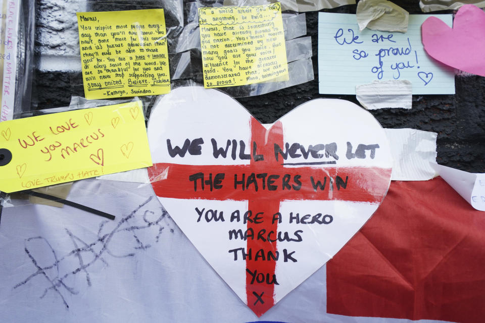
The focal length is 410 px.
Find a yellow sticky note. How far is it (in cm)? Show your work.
Location: (124, 53)
Opposite edges: (78, 20), (170, 86)
Span in the image = √((170 − 78)² + (86 − 20)²) = 113 px
Real span ≈ 10.1 cm
Distance from the camera = focal length × real span / span in the image = 410 × 10.1 / 113 = 36.6 cm
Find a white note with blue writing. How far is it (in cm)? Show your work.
Location: (377, 56)
Opposite edges: (318, 48), (453, 69)
Span in the image = √((453 − 318)² + (69 − 48)²) = 137 px
Real span ≈ 12.5 cm
Distance from the camera = focal length × real span / span in the image = 410 × 12.5 / 137 = 37.4 cm
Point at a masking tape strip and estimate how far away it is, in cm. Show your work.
Location: (385, 94)
Opposite edges: (355, 95), (411, 93)
Span in the image = √((411 − 355)² + (95 − 93)²) = 56 px
Real span ≈ 5.1 cm
Distance from the camera = focal length × real span / span in the image = 410 × 5.1 / 56 = 37.3 cm
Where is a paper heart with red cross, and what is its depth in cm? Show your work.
Location: (267, 185)
Opposite edges: (152, 167), (378, 204)
Span in the image = √((378 − 152)² + (204 − 167)²) = 229 px
Real span ≈ 20.5 cm
Distance from the camera = focal length × real span / span in the image = 410 × 20.5 / 229 = 36.7 cm
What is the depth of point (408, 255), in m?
0.36
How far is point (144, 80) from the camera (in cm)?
36.6
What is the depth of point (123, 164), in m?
0.36
